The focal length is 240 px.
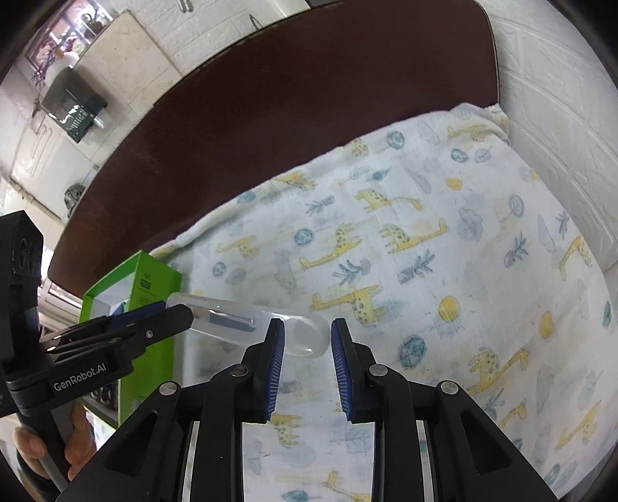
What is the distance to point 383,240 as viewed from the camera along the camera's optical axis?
185 mm

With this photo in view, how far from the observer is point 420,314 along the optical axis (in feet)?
0.488

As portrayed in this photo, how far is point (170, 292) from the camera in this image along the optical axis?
0.253 meters

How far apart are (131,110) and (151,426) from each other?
2.773 ft

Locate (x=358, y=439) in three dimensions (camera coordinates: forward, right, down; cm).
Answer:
(12.6, 3.5, 11.9)

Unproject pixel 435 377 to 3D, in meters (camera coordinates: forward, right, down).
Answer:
(0.125, 0.083, 0.074)

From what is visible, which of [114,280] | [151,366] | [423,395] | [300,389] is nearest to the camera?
[423,395]

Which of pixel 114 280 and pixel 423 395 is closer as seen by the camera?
pixel 423 395

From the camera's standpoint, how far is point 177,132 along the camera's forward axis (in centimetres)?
17.8

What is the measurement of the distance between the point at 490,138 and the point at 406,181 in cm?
12.7

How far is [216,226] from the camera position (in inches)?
11.00

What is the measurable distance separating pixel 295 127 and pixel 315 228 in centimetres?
10.1

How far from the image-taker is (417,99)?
18.2 centimetres

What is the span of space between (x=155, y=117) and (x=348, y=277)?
229 millimetres

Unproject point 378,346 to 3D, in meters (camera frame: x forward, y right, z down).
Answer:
(0.152, 0.049, 0.057)

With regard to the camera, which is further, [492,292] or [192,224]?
[192,224]

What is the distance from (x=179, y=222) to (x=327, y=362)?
24.4 centimetres

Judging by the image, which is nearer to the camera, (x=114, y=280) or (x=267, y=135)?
(x=267, y=135)

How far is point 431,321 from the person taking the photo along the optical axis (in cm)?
14.3

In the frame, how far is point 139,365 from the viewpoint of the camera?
0.179m

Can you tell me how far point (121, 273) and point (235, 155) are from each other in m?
0.233

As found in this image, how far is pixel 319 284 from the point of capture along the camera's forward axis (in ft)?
0.634

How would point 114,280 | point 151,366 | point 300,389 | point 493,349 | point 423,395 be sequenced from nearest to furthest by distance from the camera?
1. point 423,395
2. point 493,349
3. point 300,389
4. point 151,366
5. point 114,280
